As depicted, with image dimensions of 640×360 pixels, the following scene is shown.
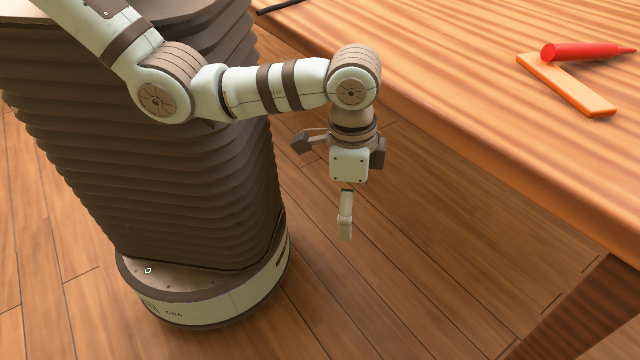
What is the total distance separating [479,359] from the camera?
38.87 inches

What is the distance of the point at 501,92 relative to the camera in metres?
0.531

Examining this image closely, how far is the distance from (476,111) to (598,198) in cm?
18.5

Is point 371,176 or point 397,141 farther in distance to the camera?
point 397,141

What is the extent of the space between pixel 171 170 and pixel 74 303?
0.800 metres

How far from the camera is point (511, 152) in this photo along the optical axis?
434 mm

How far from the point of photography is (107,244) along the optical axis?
1.300m

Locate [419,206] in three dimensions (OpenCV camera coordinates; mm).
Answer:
(397, 106, 1394)

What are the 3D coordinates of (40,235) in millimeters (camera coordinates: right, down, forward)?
(-1070, 212, 1338)

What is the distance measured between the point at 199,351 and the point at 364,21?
99.0 cm

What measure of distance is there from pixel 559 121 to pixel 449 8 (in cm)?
43.5

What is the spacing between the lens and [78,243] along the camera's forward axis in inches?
51.45

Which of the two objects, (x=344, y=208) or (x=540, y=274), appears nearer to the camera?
(x=344, y=208)

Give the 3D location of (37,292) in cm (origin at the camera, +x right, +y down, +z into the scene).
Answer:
(-94.5, 37.6, 116.9)

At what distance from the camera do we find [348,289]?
3.767 feet

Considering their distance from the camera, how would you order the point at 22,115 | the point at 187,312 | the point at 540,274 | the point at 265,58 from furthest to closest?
the point at 265,58 → the point at 540,274 → the point at 187,312 → the point at 22,115

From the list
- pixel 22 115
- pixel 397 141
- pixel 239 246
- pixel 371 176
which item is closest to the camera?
pixel 22 115

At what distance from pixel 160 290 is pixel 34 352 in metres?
0.505

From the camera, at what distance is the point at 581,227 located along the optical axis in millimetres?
395

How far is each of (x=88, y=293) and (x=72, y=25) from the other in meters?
1.071

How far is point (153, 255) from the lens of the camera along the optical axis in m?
0.937

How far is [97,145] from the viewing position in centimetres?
65.6
